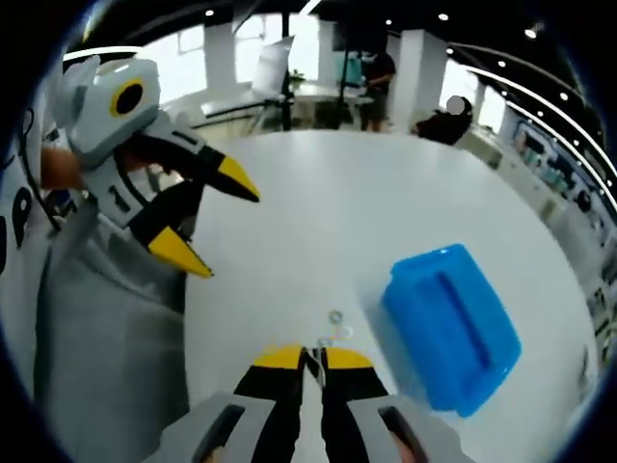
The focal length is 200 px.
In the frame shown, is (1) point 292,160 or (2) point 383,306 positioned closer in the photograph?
(2) point 383,306

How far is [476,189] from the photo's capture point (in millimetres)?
454

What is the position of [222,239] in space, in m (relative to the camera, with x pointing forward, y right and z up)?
(0.267, -0.125, 0.008)

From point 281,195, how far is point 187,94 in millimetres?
4536

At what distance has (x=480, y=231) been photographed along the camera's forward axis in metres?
0.318

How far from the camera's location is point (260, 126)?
190.4 centimetres

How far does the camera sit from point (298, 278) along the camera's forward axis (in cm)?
23.4

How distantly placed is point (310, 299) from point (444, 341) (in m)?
0.166

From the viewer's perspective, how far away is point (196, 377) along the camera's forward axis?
14.6 cm

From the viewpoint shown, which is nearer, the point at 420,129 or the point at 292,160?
the point at 292,160

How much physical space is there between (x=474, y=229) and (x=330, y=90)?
2.554 metres

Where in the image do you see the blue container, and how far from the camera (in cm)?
(452, 329), 18.8 cm

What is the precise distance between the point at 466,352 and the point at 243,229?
0.341 metres

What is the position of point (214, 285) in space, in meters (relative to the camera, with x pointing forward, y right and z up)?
(0.218, -0.114, -0.047)

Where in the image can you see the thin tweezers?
(315, 372)

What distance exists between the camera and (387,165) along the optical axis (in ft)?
1.511

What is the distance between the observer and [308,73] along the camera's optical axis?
9.869ft

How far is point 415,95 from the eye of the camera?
8.536 ft

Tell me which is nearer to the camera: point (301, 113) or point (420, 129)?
point (420, 129)
